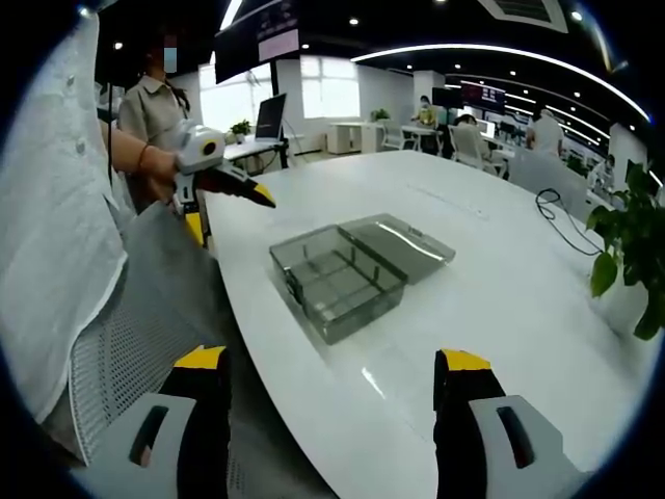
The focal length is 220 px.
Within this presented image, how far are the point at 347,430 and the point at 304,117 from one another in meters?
5.586

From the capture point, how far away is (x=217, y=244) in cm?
41.7

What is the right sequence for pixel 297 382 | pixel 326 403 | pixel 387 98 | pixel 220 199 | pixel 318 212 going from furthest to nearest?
pixel 387 98
pixel 220 199
pixel 318 212
pixel 297 382
pixel 326 403

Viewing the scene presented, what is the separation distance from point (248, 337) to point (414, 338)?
0.197 meters

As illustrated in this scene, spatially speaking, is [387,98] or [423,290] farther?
[387,98]

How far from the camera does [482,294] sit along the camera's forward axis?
0.888 ft

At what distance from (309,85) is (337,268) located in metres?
5.578

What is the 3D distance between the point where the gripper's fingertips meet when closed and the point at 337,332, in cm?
9.8

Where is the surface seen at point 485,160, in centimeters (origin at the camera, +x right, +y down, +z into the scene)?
(151.8, -93.9, 165.9)

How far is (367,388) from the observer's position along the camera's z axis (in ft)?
0.614

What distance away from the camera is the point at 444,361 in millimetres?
94

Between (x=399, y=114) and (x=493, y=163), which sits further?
(x=399, y=114)

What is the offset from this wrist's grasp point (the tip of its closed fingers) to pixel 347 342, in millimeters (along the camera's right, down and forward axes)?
(12, 37, 108)

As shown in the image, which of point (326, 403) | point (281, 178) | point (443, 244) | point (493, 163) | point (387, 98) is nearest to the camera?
point (326, 403)

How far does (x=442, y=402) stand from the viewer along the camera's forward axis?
75 mm

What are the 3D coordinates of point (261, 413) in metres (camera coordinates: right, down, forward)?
(-0.070, 0.155, 0.166)

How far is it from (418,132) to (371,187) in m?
3.390

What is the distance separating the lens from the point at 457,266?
0.326m

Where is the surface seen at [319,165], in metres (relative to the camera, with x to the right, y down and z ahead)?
(-0.060, -0.385, 0.896)

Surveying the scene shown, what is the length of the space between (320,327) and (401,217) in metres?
0.337

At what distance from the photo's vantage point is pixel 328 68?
4.031 metres

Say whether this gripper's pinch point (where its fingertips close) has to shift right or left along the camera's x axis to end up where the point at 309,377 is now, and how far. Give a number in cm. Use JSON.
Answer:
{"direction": "left", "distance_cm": 2.9}

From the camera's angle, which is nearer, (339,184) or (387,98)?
(339,184)

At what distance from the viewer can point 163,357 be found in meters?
0.129

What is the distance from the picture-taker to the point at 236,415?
0.142 metres

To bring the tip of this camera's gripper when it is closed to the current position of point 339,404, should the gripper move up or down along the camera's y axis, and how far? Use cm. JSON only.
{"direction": "down", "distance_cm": 8.1}

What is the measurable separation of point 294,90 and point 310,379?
559.0 cm
